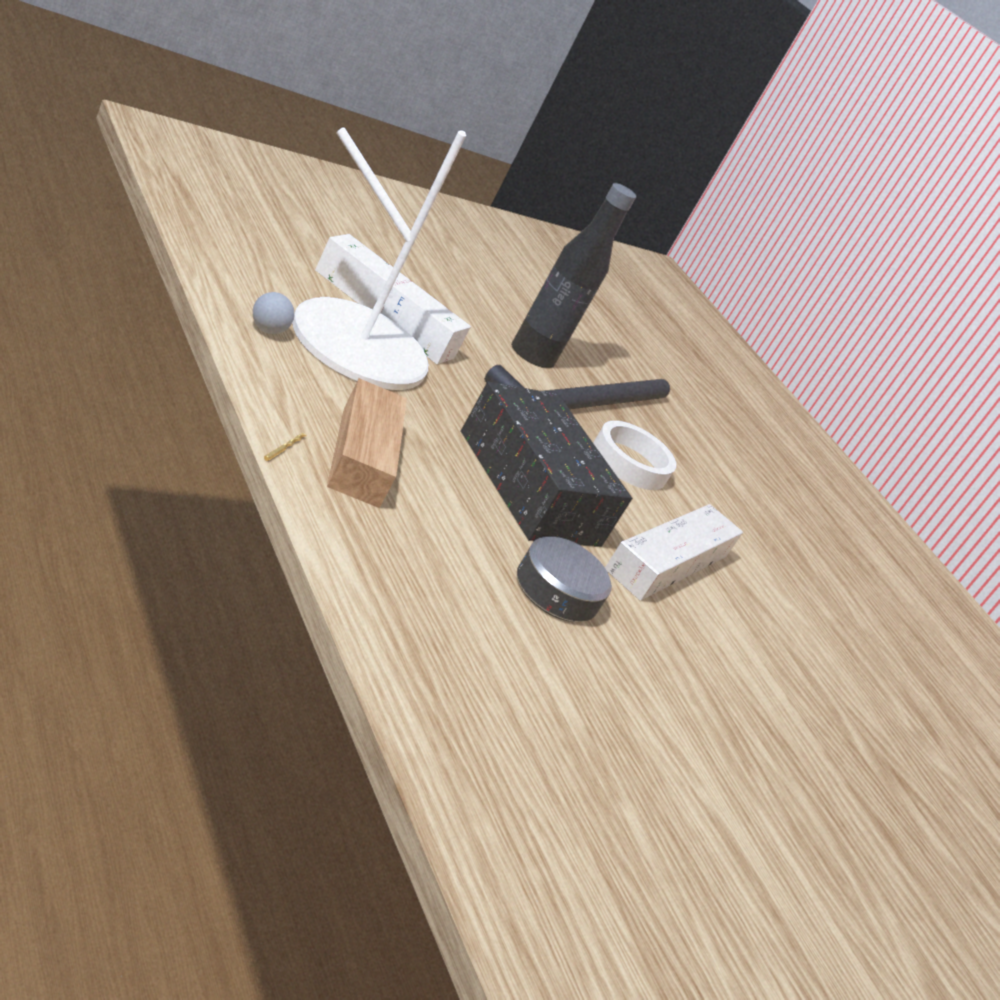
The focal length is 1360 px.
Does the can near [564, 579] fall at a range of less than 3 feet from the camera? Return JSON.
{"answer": false}
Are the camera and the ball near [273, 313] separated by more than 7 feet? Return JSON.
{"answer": false}
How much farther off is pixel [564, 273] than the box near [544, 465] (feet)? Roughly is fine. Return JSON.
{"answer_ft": 1}
